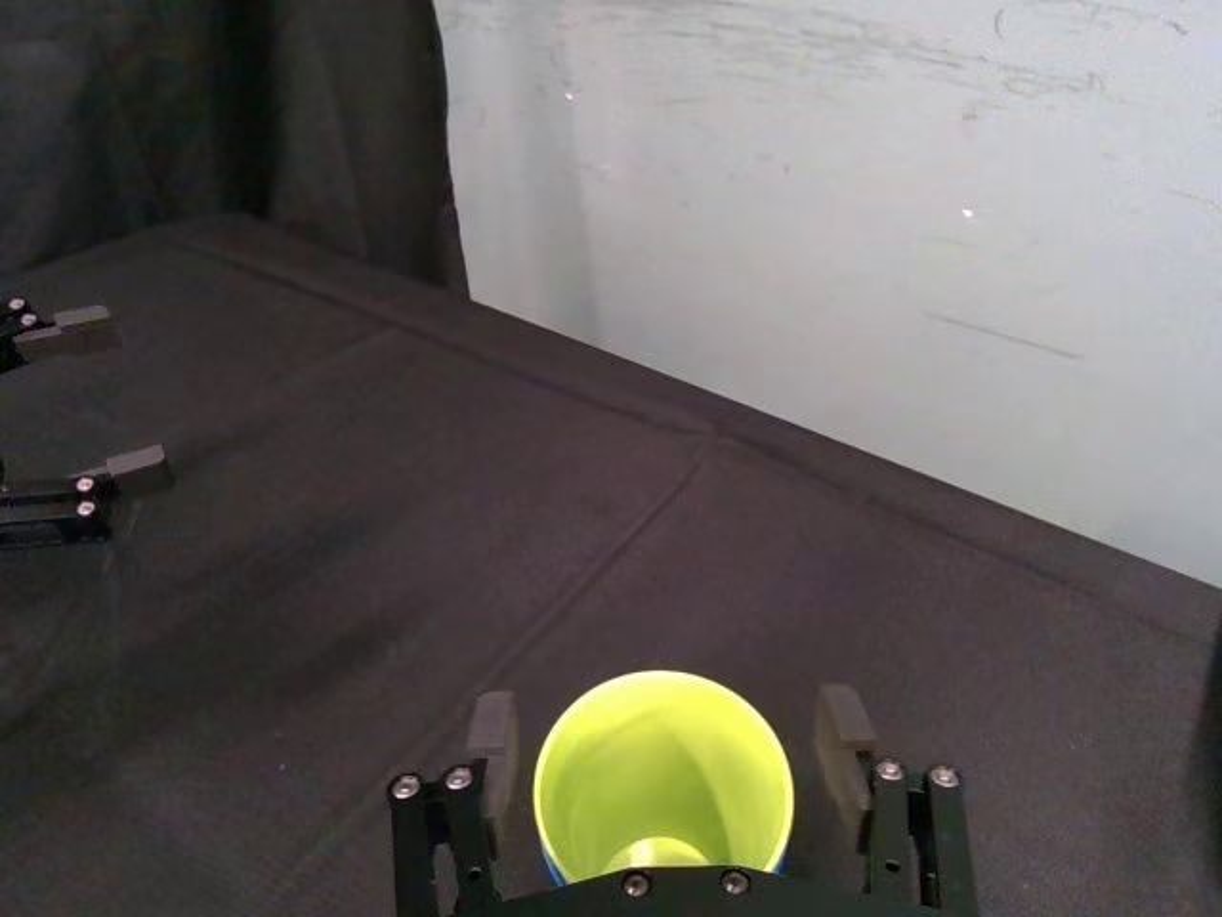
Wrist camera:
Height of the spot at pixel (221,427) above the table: 0 centimetres.
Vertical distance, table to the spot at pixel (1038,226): 4 centimetres.
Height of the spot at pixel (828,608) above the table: 0 centimetres.
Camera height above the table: 27 centimetres.
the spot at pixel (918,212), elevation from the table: 3 centimetres.
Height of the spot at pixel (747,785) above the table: 6 centimetres.
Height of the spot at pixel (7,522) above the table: 10 centimetres.
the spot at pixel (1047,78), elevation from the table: 14 centimetres.
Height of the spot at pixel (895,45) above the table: 15 centimetres.
